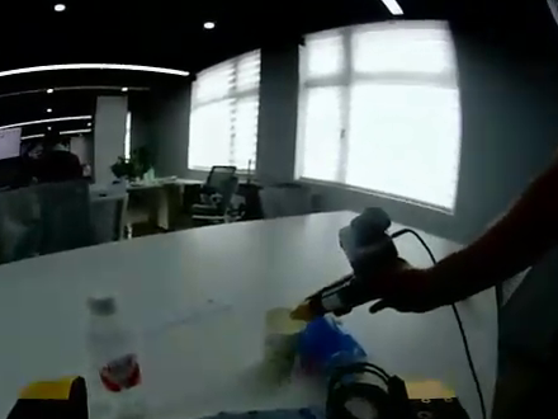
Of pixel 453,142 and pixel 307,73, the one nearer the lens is pixel 453,142.
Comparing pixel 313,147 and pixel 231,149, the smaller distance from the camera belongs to pixel 313,147.
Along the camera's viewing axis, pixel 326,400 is 0.29 m out.
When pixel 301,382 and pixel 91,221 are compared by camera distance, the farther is pixel 91,221.
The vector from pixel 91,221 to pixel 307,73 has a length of 2.49 m.
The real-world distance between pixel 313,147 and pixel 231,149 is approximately 1.36 m.
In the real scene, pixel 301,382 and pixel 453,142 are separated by 2.01 m, point to point.
